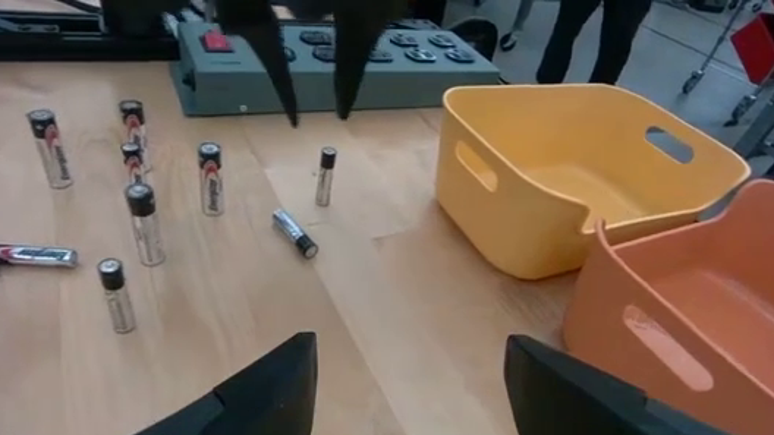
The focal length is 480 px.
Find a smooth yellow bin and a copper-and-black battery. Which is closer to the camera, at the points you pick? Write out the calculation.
Smooth yellow bin: at (553, 163), depth ≈ 43.2 cm
Copper-and-black battery: at (139, 195), depth ≈ 24.3 cm
Compare the depths: 24.3 < 43.2
Closer to the camera: copper-and-black battery
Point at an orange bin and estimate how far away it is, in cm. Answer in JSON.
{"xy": [699, 299], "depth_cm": 33.1}
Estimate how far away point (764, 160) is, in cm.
259.8
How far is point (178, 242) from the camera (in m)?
0.292
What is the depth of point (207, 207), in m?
0.311
